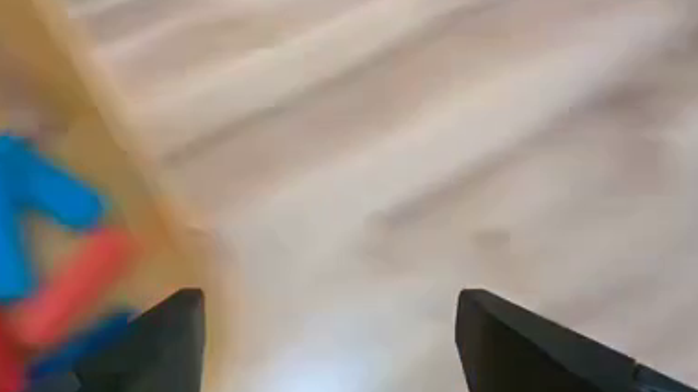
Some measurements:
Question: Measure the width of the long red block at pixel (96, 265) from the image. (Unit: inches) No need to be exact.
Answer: 1

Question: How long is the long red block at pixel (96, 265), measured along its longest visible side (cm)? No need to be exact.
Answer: 8

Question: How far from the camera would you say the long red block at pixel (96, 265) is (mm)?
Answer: 333

